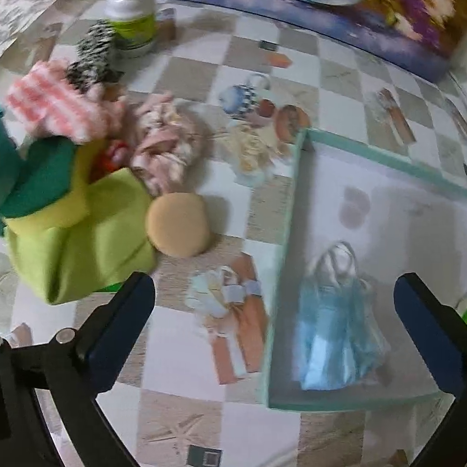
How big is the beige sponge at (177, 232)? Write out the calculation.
True size ≈ 4.8 cm
Edge pixels: (170, 193), (183, 258)
Apparent size = √((183 − 170)² + (258 − 193)²) = 66 px
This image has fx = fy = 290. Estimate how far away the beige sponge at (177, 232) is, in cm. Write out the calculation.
Distance = focal length × true size / apparent size = 290 × 4.8 / 66 = 21.1 cm
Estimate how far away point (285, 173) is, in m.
0.27
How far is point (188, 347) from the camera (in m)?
0.18
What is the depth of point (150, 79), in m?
0.28
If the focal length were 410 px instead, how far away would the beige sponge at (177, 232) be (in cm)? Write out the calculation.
Distance = focal length × true size / apparent size = 410 × 4.8 / 66 = 29.8 cm
